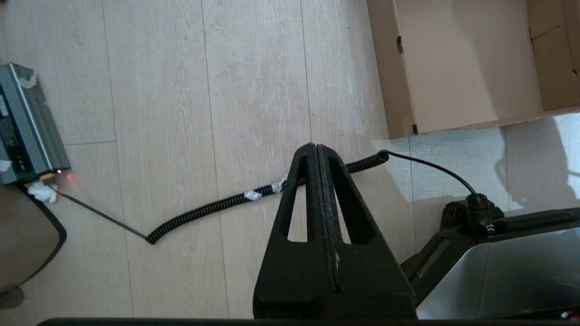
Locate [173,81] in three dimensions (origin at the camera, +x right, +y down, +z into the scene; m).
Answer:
(-0.243, -0.180, 0.617)

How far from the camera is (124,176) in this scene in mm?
621

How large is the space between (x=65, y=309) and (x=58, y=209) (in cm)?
21.6

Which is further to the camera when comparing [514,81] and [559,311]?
[514,81]

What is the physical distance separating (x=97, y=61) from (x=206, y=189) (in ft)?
1.153

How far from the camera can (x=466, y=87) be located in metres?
0.612

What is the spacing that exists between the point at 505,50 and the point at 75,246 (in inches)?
39.50

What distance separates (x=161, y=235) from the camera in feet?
2.009

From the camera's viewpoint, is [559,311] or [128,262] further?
[128,262]

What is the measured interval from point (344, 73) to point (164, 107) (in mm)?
385

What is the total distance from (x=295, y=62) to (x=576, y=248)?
21.25 inches

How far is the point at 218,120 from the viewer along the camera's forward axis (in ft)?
2.038

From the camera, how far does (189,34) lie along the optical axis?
614mm

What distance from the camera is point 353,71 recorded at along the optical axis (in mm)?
621

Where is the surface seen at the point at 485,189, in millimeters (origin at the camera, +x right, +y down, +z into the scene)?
(418, 47, 623)

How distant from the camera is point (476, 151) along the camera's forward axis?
621 millimetres

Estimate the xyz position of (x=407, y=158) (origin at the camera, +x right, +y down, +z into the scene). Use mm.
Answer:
(250, -19, 622)

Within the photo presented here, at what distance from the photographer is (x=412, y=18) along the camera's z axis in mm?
607

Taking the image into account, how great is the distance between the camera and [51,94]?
0.611m

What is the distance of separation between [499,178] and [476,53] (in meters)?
0.270
